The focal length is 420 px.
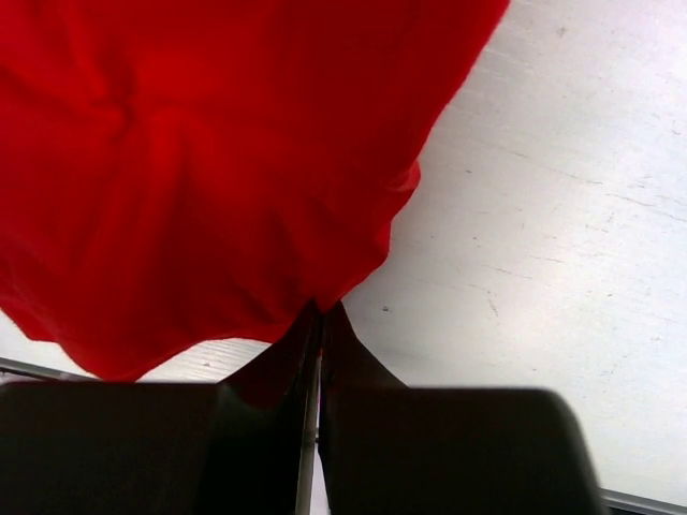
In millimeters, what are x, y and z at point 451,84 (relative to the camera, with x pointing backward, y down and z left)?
(-92, -40, -24)

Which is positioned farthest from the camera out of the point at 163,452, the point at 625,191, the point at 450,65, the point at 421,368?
the point at 421,368

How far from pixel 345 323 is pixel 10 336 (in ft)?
0.54

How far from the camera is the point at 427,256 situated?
131 mm

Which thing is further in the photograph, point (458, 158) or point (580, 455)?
point (458, 158)

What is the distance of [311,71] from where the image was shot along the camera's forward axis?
0.09 m

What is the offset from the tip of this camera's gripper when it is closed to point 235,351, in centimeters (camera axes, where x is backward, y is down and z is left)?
(-2.7, 2.0, 3.9)

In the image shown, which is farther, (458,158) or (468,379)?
(468,379)

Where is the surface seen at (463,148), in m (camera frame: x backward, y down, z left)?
(-0.106, -0.029, -0.030)

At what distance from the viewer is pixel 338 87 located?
9.5 cm

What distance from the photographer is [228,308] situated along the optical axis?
0.14m

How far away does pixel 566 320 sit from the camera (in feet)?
0.48

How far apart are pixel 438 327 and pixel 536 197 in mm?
61

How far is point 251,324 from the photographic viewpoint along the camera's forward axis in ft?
0.48

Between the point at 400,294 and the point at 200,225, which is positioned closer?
the point at 200,225

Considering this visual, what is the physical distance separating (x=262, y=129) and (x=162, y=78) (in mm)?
25

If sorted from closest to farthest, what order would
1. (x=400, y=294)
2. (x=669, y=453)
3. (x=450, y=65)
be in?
(x=450, y=65)
(x=400, y=294)
(x=669, y=453)

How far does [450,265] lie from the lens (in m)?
0.13

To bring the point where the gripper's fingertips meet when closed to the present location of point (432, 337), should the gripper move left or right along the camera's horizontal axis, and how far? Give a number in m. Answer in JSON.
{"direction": "right", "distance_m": 0.040}

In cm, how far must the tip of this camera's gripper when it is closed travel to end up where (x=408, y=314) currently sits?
2.9

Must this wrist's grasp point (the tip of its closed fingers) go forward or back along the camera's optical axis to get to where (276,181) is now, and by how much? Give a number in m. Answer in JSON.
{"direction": "back", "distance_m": 0.037}

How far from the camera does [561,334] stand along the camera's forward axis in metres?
0.15

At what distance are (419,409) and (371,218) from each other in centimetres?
8.6

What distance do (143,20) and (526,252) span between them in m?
0.12

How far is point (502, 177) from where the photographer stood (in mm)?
110

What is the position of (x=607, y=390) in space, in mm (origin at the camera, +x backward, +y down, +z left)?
(-171, 52, -108)
